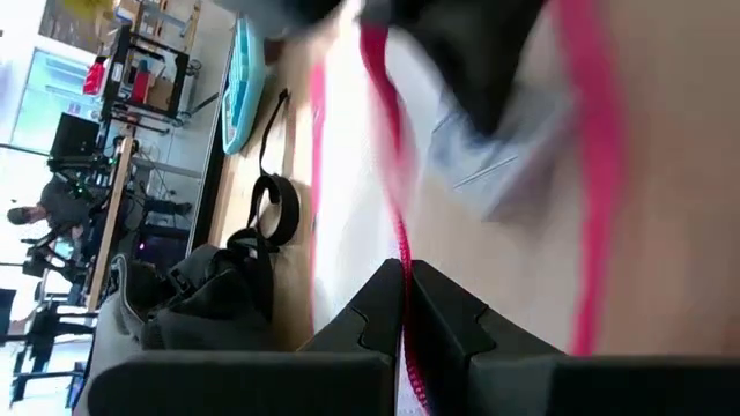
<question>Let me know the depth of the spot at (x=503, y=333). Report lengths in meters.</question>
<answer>0.064 meters</answer>
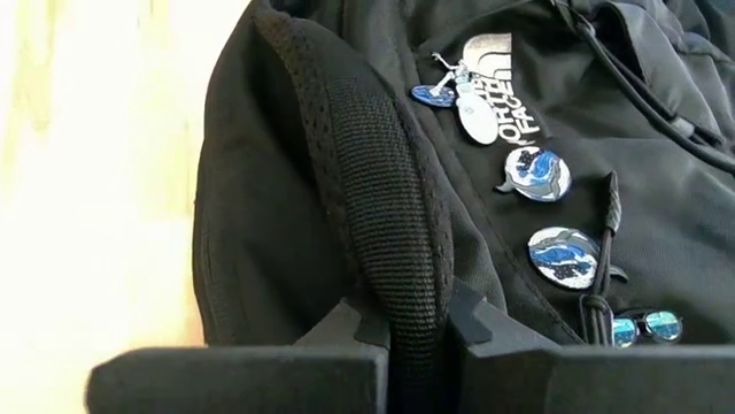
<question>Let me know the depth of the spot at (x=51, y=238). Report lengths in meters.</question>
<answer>0.157 meters</answer>
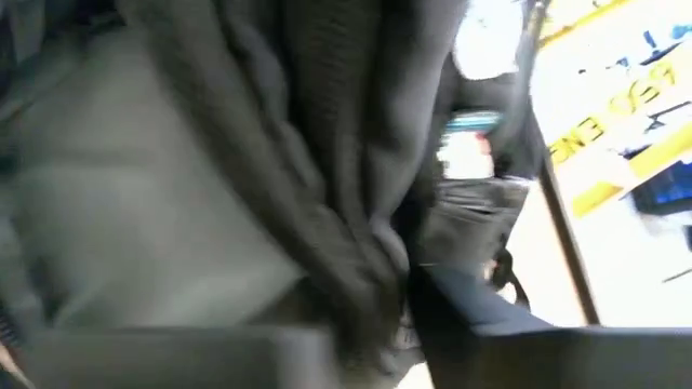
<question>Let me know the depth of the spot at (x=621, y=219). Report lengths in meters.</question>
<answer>2.412 meters</answer>
